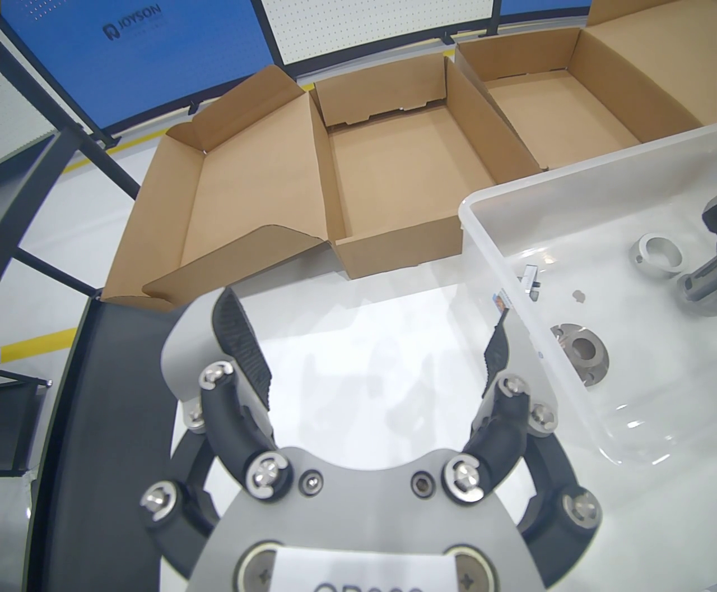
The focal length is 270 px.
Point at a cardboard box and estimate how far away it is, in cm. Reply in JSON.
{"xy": [372, 167], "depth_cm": 38.3}
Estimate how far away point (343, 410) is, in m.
0.24
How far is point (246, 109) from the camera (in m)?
0.38
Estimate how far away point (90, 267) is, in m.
0.75
